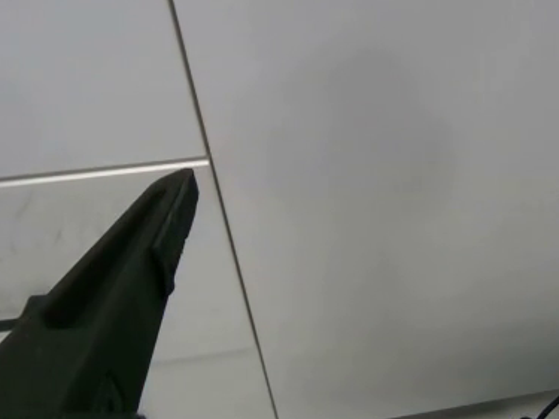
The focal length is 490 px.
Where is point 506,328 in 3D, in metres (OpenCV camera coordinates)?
(0.231, 0.123, 0.470)

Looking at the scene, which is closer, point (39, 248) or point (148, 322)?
point (148, 322)

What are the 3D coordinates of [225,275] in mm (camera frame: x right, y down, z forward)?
(-40, 49, 375)

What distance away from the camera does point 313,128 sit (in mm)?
293

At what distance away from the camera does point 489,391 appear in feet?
1.873

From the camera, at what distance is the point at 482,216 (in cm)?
35.5

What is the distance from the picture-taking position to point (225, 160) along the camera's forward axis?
1.000 ft

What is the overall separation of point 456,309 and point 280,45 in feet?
0.989

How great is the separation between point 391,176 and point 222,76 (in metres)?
0.128

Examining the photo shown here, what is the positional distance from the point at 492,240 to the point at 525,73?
14.9 centimetres

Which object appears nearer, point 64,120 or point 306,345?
point 64,120

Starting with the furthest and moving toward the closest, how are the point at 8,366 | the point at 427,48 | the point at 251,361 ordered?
the point at 251,361 > the point at 427,48 > the point at 8,366

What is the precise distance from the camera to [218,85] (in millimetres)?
272

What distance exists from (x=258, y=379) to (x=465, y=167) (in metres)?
0.297

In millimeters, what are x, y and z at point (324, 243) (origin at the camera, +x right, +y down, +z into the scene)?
(33, 25, 360)

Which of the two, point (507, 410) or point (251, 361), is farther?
point (507, 410)

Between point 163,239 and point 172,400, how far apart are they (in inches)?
17.42

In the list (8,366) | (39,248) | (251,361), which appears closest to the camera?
(8,366)

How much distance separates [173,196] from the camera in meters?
0.116

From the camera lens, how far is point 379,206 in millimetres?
339

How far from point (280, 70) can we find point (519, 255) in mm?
264

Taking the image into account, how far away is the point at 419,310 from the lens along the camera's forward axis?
43.1 centimetres

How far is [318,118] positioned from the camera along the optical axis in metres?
0.288
